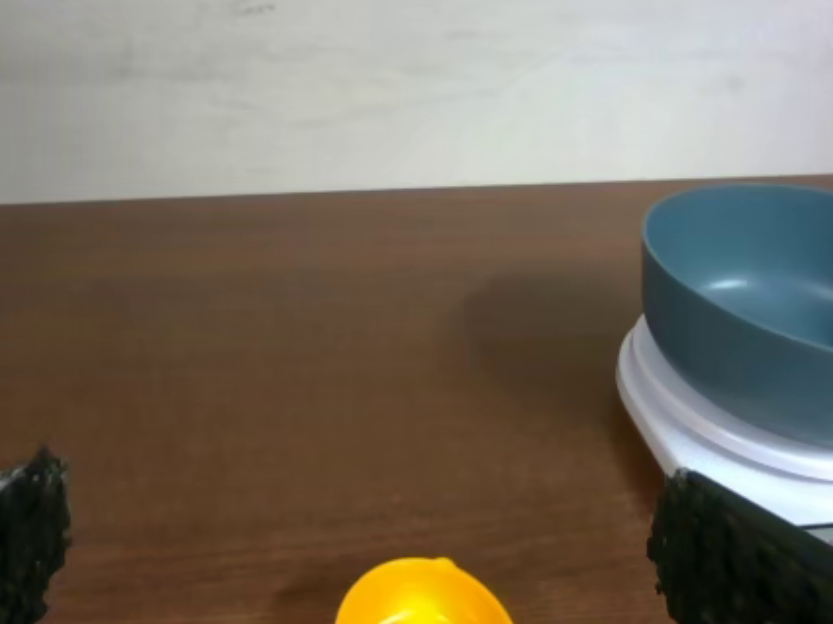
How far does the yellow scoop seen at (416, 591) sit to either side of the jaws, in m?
0.017 m to the right.

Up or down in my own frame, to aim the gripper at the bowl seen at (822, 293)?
Down.

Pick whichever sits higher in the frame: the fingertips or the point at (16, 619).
The fingertips.

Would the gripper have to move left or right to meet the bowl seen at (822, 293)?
Right.

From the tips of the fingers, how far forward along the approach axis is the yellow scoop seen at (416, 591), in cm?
Roughly 8.6 cm.

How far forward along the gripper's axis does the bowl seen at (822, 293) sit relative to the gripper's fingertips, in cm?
Roughly 24.7 cm.

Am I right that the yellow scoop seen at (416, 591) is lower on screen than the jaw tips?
Yes.

